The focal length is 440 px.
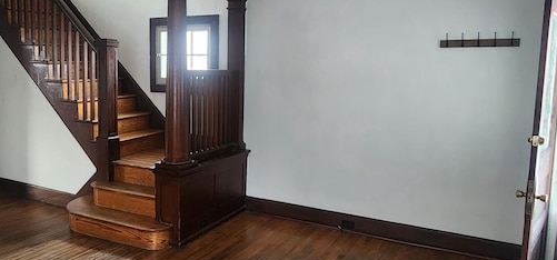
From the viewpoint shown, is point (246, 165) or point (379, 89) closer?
point (379, 89)

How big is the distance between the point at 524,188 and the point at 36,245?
3911 millimetres

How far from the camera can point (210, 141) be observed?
406 centimetres

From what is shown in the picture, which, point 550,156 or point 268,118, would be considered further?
point 268,118

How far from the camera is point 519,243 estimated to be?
347cm

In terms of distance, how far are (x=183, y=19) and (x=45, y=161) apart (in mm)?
2508

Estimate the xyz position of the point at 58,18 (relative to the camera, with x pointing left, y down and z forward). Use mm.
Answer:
(2339, -1187, 4564)

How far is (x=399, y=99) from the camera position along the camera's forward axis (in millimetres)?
3720

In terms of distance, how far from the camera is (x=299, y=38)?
13.4 feet

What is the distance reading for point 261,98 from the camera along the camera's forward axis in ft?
14.2

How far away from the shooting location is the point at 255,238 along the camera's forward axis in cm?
384

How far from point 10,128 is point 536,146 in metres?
5.17

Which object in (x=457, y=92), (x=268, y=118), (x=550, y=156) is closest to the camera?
(x=550, y=156)

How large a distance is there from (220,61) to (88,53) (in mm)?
1295

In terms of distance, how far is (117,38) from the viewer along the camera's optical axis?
5115 mm

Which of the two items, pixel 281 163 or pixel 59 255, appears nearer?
pixel 59 255

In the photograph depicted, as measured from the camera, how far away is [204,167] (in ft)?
12.5

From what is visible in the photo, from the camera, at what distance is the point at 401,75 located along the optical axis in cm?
369

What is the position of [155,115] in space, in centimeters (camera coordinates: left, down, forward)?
(143, -17, 505)

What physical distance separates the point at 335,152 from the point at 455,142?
3.38 feet

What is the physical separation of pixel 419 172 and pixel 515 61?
113cm

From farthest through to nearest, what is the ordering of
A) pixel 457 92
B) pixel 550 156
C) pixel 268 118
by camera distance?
pixel 268 118 → pixel 457 92 → pixel 550 156

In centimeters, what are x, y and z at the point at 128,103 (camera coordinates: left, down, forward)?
(173, -30, 500)
